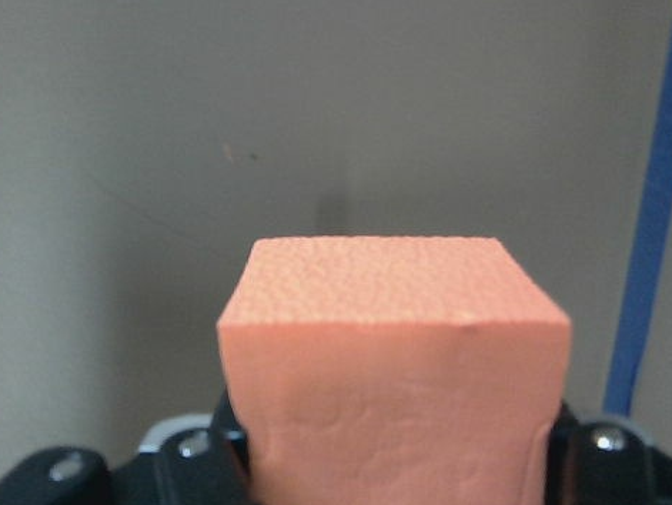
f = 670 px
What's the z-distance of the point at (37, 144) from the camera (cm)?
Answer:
20.2 cm.
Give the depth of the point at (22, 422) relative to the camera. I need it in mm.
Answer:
222 mm.
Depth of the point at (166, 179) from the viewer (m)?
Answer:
0.204 m.
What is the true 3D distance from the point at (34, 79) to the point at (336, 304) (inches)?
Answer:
5.3 in.
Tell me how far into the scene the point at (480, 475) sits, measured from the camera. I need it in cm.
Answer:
11.9 cm.
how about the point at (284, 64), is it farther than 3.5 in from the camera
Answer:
Yes.
